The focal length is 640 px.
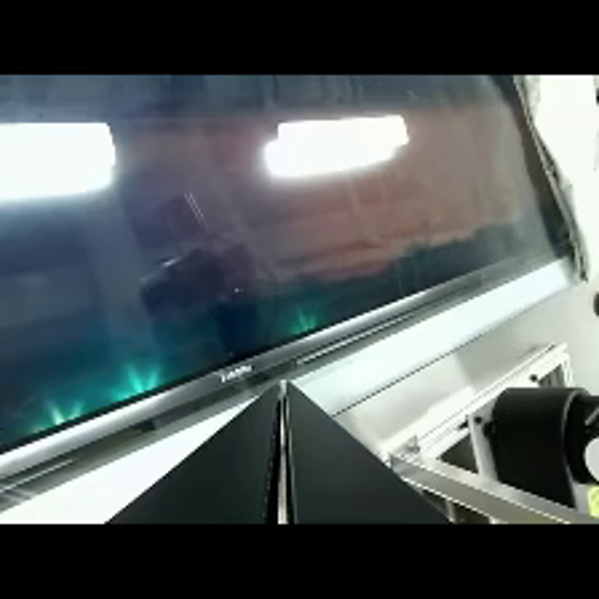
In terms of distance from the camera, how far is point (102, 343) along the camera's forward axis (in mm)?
382

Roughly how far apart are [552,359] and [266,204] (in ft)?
1.485

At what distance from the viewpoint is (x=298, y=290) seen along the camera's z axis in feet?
1.631

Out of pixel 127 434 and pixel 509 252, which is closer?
pixel 127 434

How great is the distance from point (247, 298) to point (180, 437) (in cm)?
11.1

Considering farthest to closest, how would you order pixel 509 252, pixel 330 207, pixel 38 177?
pixel 509 252
pixel 330 207
pixel 38 177

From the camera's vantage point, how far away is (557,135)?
808mm

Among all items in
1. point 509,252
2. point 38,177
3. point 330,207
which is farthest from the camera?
point 509,252

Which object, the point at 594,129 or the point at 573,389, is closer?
the point at 573,389

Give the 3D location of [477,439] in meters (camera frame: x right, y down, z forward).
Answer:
(0.189, 0.124, 0.613)

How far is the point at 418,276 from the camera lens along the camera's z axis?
1.995 ft

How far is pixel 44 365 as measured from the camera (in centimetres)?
35.7

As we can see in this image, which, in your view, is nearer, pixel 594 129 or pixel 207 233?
pixel 207 233

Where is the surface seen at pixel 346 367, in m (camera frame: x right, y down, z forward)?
(0.055, 0.047, 0.524)

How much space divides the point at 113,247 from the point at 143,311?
0.044 meters

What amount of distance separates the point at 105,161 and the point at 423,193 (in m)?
0.339

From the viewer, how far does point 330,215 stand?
52.6 centimetres

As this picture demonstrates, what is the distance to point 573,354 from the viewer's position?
835 millimetres

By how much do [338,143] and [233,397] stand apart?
233mm

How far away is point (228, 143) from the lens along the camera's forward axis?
0.455 metres

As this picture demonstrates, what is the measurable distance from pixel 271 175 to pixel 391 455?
0.253 metres

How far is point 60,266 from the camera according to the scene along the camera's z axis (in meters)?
0.365

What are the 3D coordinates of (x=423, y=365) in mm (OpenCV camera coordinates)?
(135, 52, 600)
